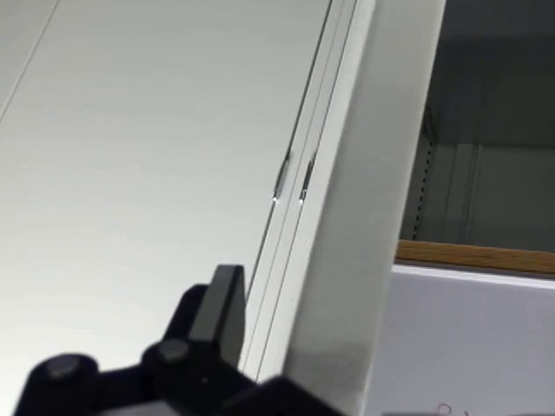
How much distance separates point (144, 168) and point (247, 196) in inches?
7.99

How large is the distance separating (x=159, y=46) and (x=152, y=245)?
0.40 meters

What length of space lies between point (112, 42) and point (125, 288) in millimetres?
514

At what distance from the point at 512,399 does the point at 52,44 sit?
3.440 ft

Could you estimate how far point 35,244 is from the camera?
972mm

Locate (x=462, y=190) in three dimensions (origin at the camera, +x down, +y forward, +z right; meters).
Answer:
(-0.042, 1.418, 0.444)

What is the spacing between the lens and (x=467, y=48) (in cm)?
115.4

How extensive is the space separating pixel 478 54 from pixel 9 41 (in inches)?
38.08

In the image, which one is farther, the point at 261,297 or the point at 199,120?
the point at 199,120

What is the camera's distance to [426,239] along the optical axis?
4.576 feet

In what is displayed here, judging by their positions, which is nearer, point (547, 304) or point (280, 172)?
point (547, 304)

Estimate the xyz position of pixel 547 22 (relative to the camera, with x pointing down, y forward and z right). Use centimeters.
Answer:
(-32.7, 104.5, 47.7)

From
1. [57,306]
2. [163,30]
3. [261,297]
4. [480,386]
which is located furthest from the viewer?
[163,30]

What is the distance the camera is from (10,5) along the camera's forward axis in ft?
4.35

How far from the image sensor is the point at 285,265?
77.9cm

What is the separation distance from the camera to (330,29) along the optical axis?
931mm

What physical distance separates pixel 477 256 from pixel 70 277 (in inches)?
23.43

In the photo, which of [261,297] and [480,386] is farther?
[261,297]

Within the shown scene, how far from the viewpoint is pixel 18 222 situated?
39.78 inches

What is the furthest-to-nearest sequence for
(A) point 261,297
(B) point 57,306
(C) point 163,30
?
(C) point 163,30 → (B) point 57,306 → (A) point 261,297

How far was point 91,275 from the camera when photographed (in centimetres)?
90.0

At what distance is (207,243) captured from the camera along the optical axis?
33.21 inches

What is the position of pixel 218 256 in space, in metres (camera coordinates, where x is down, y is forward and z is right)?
(0.067, 0.829, -0.081)
